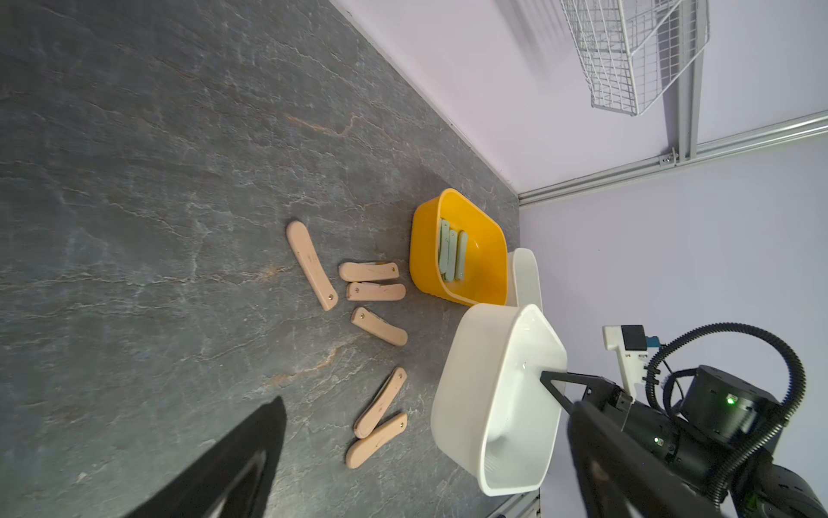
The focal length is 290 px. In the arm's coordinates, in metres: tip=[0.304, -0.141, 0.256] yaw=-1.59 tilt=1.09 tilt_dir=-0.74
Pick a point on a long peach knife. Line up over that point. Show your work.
Long peach knife: pixel (300, 241)
Spot straight below the gripper: (190, 372)
Offset right in the image ≈ 0.075 m
Offset up in the image ≈ 0.119 m
Image right, in the arm's axes = (cos(yaw), sin(yaw)) = (cos(-1.59), sin(-1.59)) = (-0.019, -1.000)
Image up, in the arm's axes = (-sin(yaw), cos(yaw)) = (1.000, -0.019)
Move = offset right · image right + offset up · image up = 0.075 · (-0.019, -1.000) + 0.119 · (1.000, -0.019) = (0.118, -0.077) m
New position = tip + move = (0.304, -0.141) + (0.118, -0.077) = (0.422, -0.218) m
Distance to move = √(0.118² + (-0.077)²) = 0.141 m
Lined up already (within 0.02 m)? 0.141 ≥ 0.02, so no
